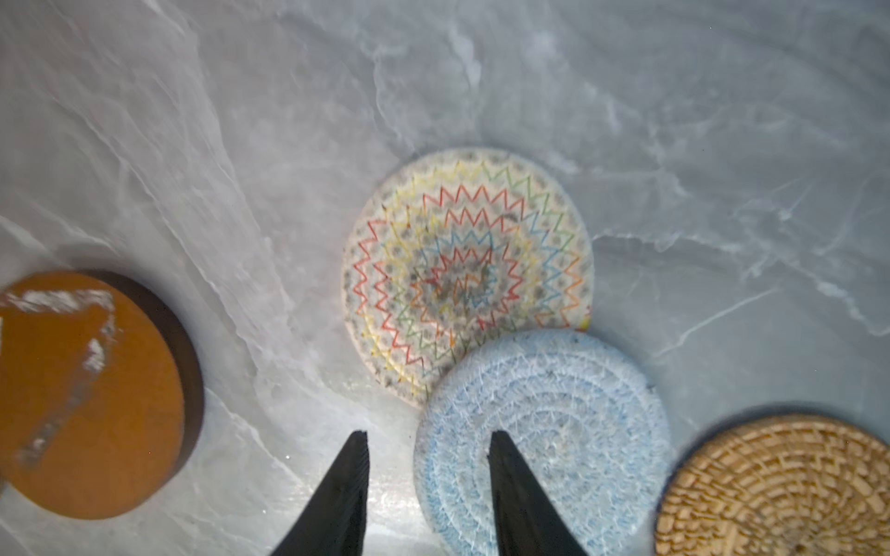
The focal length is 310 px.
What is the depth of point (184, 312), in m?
0.146
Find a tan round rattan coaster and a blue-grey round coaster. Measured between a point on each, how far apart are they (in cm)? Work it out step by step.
Tan round rattan coaster: pixel (783, 489), depth ≈ 12.6 cm
Blue-grey round coaster: pixel (551, 387), depth ≈ 12.8 cm
Difference in the image plane ≈ 10.1 cm
Depth difference = 12.8 - 12.6 = 0.2 cm
Straight-line distance = sqrt(difference in the image plane^2 + depth difference^2) = sqrt(10.1^2 + 0.2^2) = 10.1 cm
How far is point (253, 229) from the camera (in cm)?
14.1
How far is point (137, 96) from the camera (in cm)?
14.0
